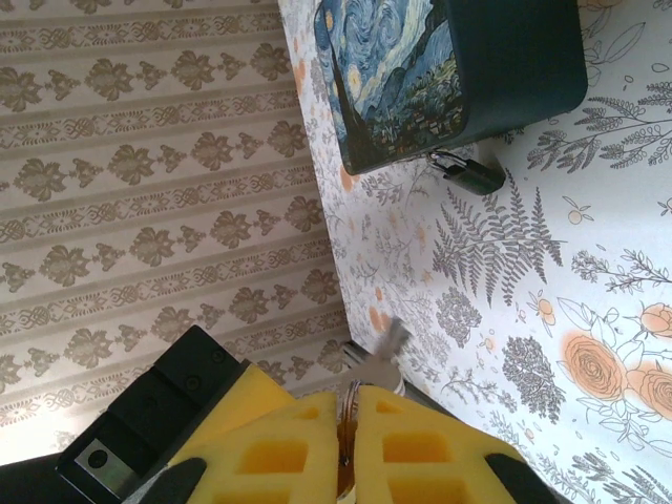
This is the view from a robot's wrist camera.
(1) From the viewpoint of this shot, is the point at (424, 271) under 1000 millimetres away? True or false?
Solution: true
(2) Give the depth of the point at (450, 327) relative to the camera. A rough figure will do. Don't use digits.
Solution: three hundred eighty-eight millimetres
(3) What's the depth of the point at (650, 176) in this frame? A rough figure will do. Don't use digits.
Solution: one hundred eighty-four millimetres
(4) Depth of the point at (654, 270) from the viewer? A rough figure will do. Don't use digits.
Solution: one hundred ninety-two millimetres
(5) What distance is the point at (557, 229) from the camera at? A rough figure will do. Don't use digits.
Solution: two hundred forty-one millimetres
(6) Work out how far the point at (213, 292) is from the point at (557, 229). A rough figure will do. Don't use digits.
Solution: six hundred eleven millimetres
